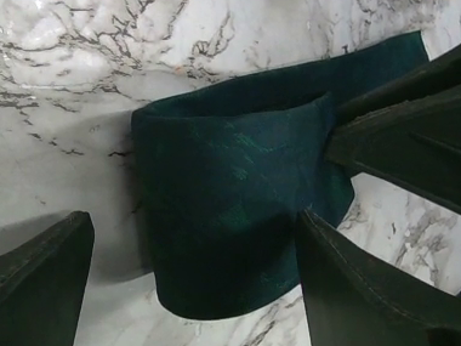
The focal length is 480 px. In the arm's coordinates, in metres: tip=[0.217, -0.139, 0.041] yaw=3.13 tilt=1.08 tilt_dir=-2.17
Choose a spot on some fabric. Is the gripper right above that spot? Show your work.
Fabric: at (231, 163)
Going straight down, the gripper lands at: (193, 222)
Gap right in the image ≈ 0.006 m
Gap up in the image ≈ 0.018 m
Image right, in the arm's axes = (cos(yaw), sin(yaw)) = (cos(3.13), sin(3.13)) = (-1.000, 0.012)
Image up, in the arm's axes = (-sin(yaw), cos(yaw)) = (-0.012, -1.000)
Move = gap right × image right + gap up × image up = 0.006 × (-1.000, 0.012) + 0.018 × (-0.012, -1.000) = (-0.006, -0.018) m
Target = tip + move = (0.217, -0.139) + (-0.006, -0.018) = (0.211, -0.157) m
Length of the move = √((-0.006)² + (-0.018)²) = 0.019 m
Lined up (within 0.02 m)? 0.019 < 0.02, so yes
